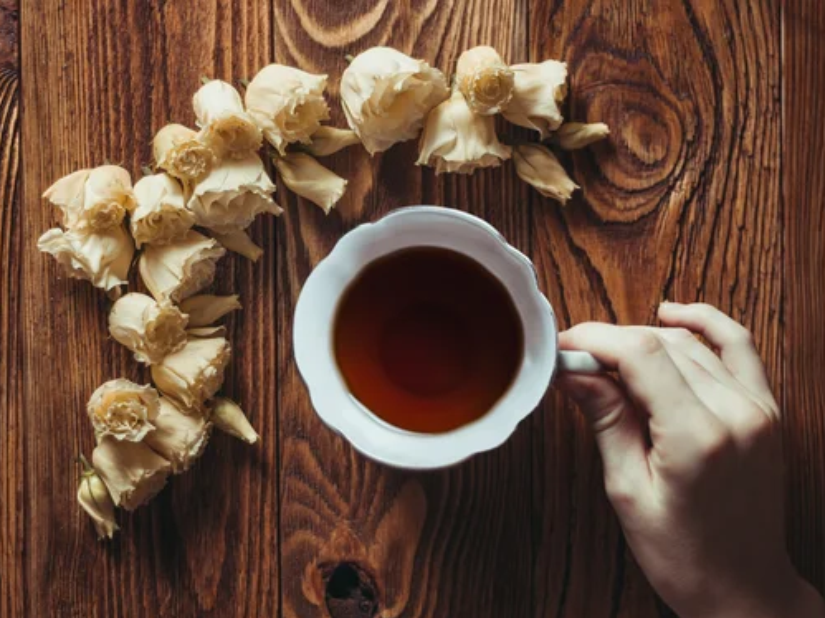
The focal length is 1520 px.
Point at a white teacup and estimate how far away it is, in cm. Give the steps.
Pixel: (467, 245)
Opposite edges: (295, 328), (599, 364)
Apparent size = √((599 − 295)² + (364 − 328)²) = 306 px
True size ≈ 11.7 cm
Distance = focal length × true size ÷ apparent size = 1520 × 11.7 ÷ 306 = 58.1 cm
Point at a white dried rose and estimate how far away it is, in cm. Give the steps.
Pixel: (389, 96)
Opposite edges: (348, 121), (437, 68)
Apparent size = √((437 − 348)² + (121 − 68)²) = 104 px
True size ≈ 4.0 cm
Distance = focal length × true size ÷ apparent size = 1520 × 4.0 ÷ 104 = 58.5 cm
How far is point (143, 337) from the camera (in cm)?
59.2
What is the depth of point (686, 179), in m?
0.618
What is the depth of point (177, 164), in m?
0.587
